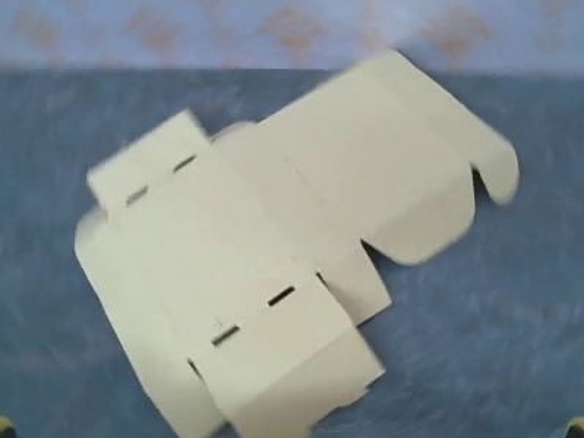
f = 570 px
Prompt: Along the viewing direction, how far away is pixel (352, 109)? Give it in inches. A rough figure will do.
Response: Roughly 18 inches

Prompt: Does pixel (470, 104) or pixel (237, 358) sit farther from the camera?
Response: Pixel (470, 104)

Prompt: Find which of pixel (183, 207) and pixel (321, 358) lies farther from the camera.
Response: Pixel (183, 207)

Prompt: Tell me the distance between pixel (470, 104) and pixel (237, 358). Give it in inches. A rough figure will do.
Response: Roughly 11 inches

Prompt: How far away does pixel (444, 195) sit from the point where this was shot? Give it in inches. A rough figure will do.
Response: Roughly 16 inches

